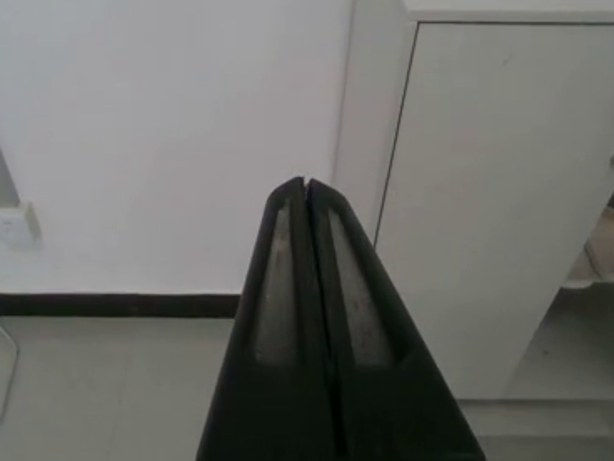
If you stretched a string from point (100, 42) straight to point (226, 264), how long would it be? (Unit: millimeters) I get 428 mm.
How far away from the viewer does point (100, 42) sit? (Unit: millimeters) That's 669 mm.
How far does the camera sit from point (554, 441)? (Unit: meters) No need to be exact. Close to 0.94 m.
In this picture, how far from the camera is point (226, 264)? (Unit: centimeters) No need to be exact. 96 cm, roughly.
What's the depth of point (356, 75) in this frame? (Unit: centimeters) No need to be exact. Its depth is about 64 cm.
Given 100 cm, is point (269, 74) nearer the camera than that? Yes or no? Yes.
